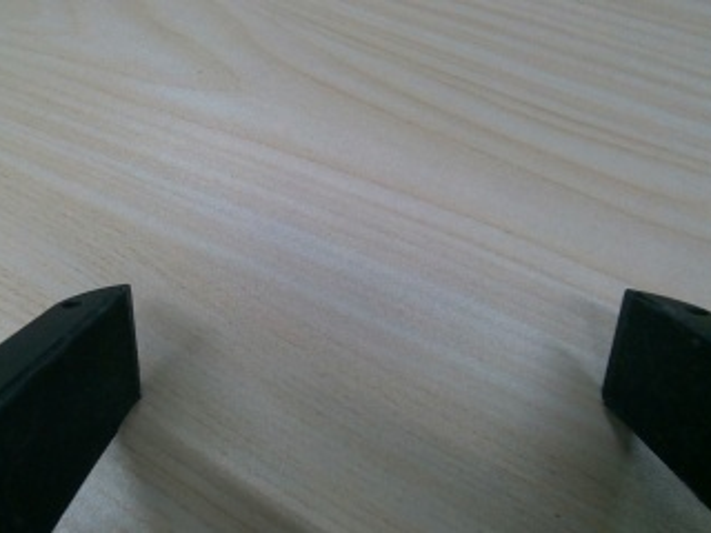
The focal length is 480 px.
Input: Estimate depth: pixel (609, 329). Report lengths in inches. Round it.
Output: about 4 in
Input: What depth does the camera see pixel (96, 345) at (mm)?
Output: about 66 mm
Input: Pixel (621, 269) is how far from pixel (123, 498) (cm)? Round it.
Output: about 12 cm
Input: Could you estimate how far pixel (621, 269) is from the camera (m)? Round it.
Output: about 0.12 m
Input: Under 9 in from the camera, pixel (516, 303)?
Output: yes
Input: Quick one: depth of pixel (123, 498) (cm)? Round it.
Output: about 9 cm
